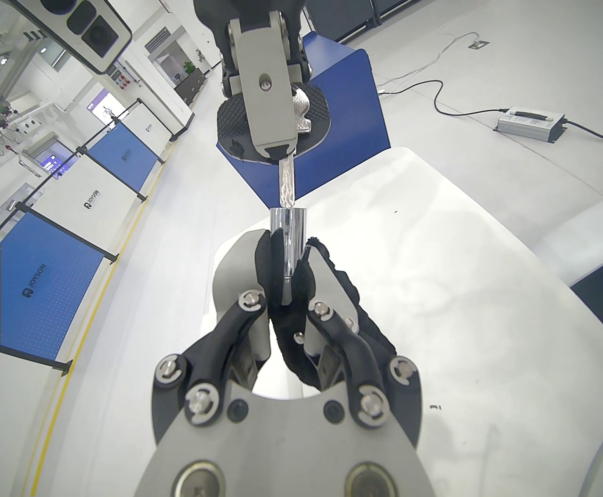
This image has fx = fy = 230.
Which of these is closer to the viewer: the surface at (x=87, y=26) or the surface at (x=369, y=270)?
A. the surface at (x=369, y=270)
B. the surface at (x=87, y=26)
B
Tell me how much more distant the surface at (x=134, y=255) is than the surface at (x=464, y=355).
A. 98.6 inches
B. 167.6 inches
A
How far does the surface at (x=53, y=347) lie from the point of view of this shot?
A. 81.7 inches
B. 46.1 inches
A
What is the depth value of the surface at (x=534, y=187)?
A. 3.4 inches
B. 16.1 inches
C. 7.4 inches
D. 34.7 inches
D
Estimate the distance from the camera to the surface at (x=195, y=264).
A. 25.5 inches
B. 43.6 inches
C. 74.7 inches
C
